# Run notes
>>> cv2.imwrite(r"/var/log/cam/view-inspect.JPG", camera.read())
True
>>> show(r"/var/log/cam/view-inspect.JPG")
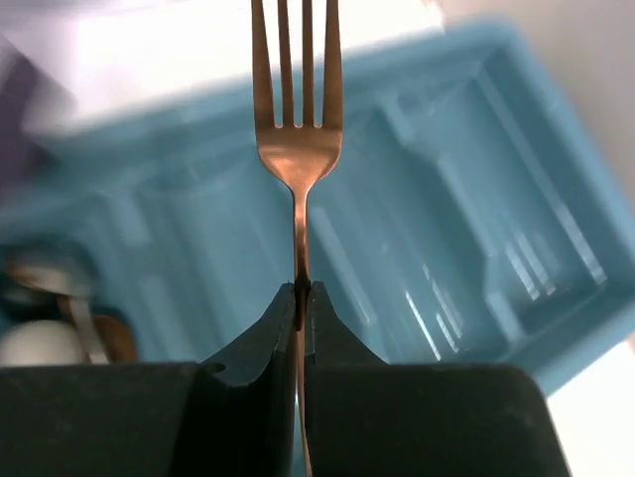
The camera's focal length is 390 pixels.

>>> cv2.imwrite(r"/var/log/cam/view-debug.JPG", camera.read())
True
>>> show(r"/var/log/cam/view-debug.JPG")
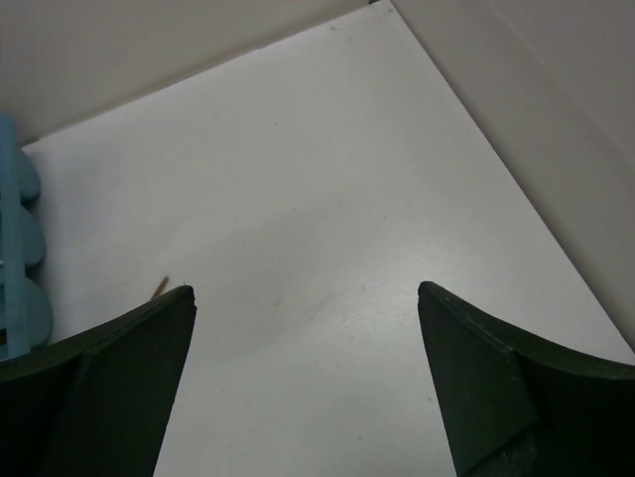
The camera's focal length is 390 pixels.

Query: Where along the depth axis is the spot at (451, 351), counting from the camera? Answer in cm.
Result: Around 11.0 centimeters.
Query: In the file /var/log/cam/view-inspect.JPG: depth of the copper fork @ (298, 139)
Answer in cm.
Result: 13.1 centimeters or so.
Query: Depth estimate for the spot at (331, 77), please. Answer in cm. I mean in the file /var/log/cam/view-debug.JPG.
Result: About 62.3 centimeters from the camera.
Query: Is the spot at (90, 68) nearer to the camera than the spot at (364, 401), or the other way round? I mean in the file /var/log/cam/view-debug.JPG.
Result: Looks like the spot at (364, 401).
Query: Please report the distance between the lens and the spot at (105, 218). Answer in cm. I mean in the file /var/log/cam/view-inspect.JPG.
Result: Estimated at 28.9 centimeters.
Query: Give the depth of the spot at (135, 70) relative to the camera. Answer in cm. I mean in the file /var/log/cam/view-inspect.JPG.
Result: Depth: 35.8 centimeters.
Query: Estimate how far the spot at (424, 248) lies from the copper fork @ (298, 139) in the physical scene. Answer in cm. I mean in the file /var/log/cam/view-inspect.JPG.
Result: Approximately 24.9 centimeters.
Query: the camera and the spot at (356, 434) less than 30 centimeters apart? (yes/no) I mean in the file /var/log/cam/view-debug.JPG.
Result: No
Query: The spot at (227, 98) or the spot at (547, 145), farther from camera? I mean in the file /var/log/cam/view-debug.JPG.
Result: The spot at (227, 98).
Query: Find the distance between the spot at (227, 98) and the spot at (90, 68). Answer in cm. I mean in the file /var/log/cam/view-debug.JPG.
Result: approx 21.6 centimeters
